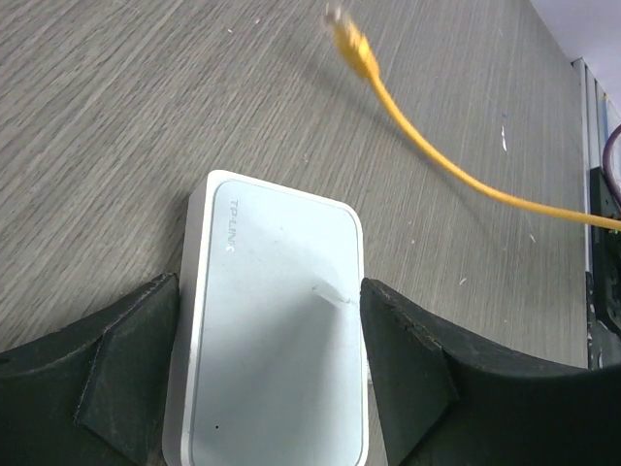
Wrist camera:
Operator: Please tell me the depth of point (50, 87) as seen from the camera. No need to be exact.
Robot: The estimated depth of point (50, 87) from the camera is 14 cm.
Operator: Estimate how far from the lens point (23, 47) is. No need to be exact.
Robot: The distance between the camera and point (23, 47) comes out to 14 cm.
Operator: Need the farther of point (522, 286) and point (596, 45) from the camera.
Robot: Looking at point (522, 286) and point (596, 45), the one further back is point (596, 45).
Operator: How far away from the viewer does point (168, 20) sit? No need to be exact.
Robot: From where the picture was taken, point (168, 20) is about 18 cm away.
Operator: For point (606, 275) and point (483, 394), whose distance to the camera is larger?
Robot: Looking at point (606, 275) and point (483, 394), the one further back is point (606, 275).
Operator: how far is point (23, 47) from point (596, 45) in real life
No need to be exact.
Robot: The direct distance between point (596, 45) and point (23, 47) works out to 70 cm.
